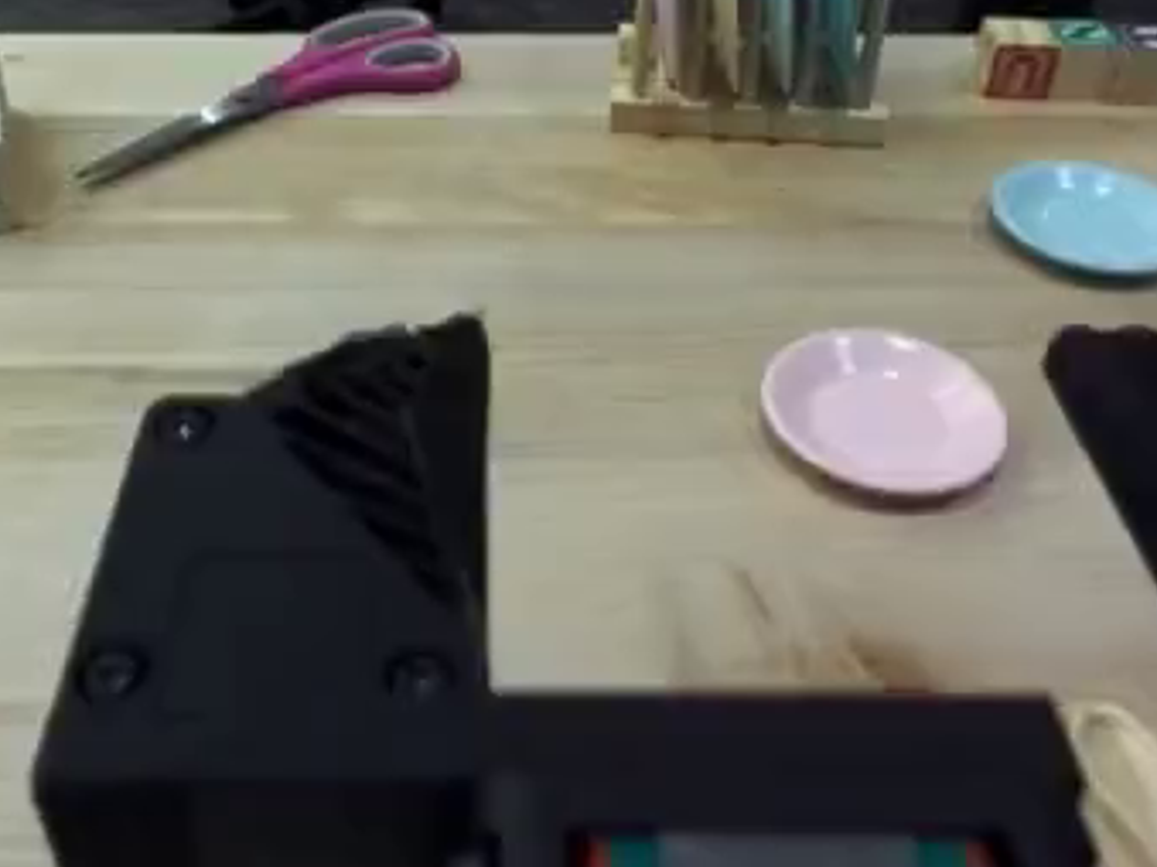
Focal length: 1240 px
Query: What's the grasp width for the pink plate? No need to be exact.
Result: roughly 8 cm
